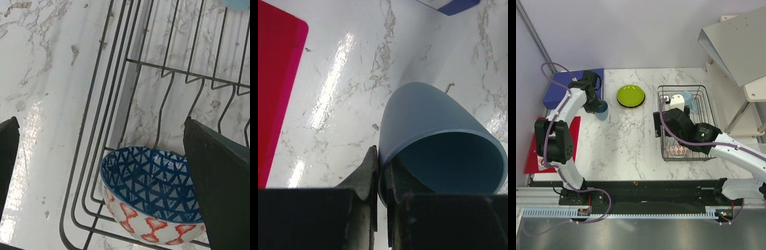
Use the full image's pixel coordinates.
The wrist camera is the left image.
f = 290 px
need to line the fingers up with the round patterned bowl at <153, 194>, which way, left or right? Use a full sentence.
The round patterned bowl at <153, 194> is positioned to the gripper's right.

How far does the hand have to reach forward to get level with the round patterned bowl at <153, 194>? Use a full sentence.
Measured along the approach axis, the fingertips are short of the round patterned bowl at <153, 194> by 0.035 meters.

